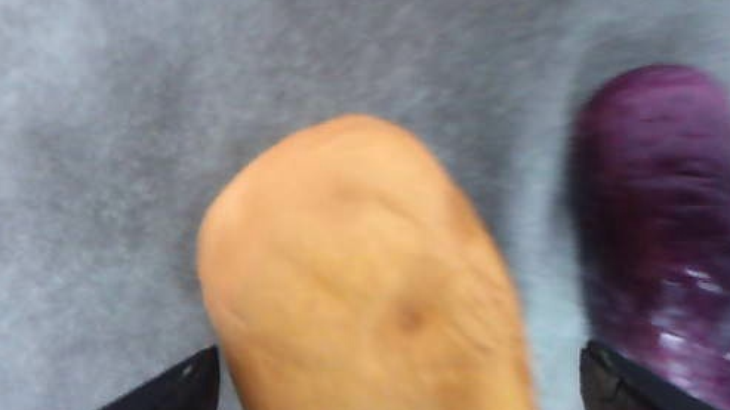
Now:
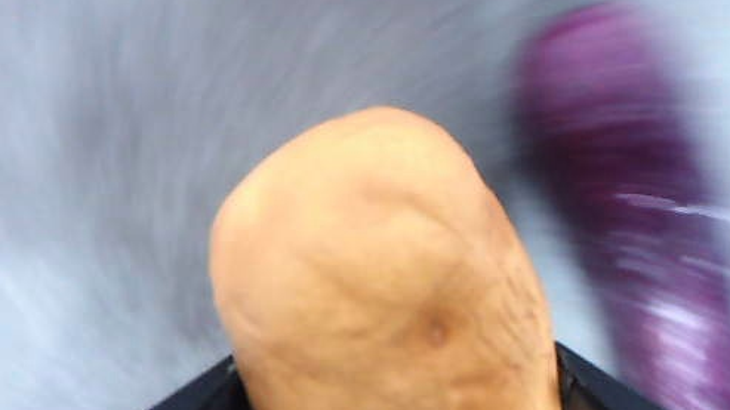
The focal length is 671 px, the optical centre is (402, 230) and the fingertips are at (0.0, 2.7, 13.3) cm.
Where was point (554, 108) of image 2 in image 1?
[606, 163]
